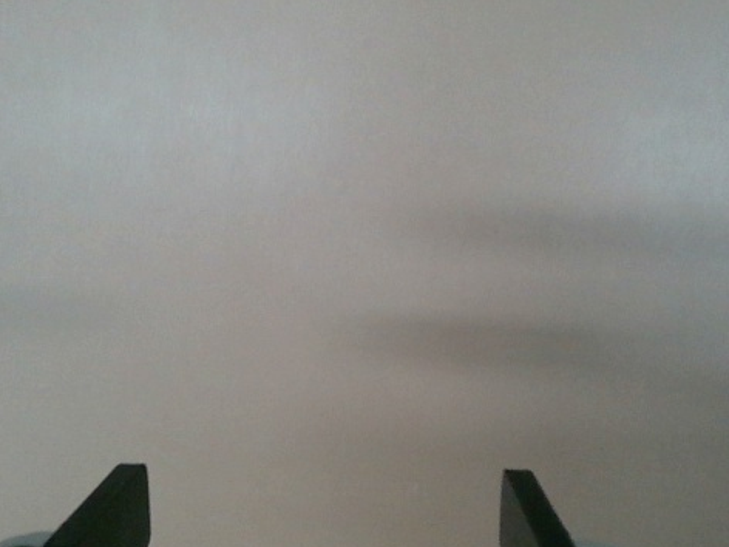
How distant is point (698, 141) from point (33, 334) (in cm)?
52.6

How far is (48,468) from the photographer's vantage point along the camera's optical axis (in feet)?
1.587

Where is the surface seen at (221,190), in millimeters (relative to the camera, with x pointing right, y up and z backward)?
(-106, 61, -445)

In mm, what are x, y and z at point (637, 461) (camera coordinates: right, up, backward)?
(219, -151, -478)

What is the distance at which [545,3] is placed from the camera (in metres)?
0.422

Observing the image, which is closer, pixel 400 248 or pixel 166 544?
pixel 400 248

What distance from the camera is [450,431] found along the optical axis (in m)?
0.475

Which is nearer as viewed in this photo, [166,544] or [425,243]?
[425,243]

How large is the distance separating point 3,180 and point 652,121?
0.482 metres

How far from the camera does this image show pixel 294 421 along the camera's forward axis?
0.475 meters

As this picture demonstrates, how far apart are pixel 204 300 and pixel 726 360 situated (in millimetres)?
408

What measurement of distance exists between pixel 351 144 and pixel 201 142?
4.34 inches

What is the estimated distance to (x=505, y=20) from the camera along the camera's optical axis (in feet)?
1.391

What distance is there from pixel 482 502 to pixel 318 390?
0.536 feet

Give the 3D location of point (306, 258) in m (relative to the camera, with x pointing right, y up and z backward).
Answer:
(-0.044, 0.011, -0.453)

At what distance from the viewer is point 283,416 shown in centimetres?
47.4

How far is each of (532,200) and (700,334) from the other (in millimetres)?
170

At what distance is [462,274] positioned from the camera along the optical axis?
1.490 feet

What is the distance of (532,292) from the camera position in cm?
45.6

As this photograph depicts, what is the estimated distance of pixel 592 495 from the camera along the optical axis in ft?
1.584
